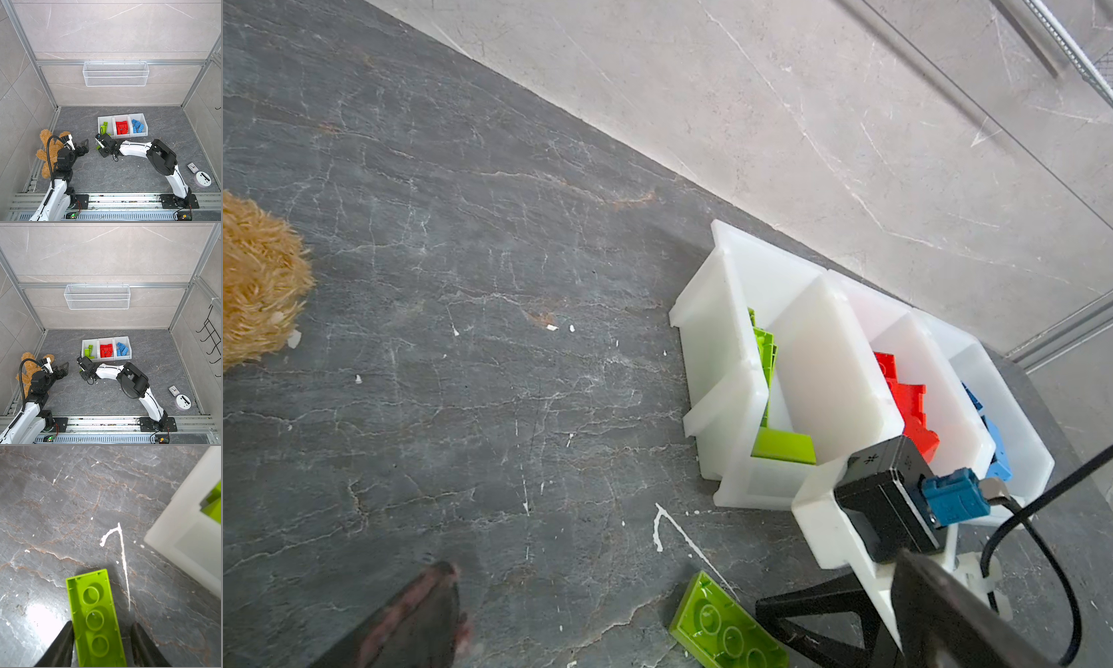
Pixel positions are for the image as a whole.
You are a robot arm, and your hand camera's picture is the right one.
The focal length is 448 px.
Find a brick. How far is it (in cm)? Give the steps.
Pixel: (729, 634)
Endpoints: (701, 665), (750, 615)
Apparent size = sqrt((750 - 701)^2 + (665 - 615)^2) = 70 px
Actual size ≈ 3.4 cm
Distance from the camera = focal length * actual size / apparent size = 448 * 3.4 / 70 = 21.8 cm
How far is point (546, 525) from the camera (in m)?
0.227
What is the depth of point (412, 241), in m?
0.279
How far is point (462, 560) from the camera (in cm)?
19.9
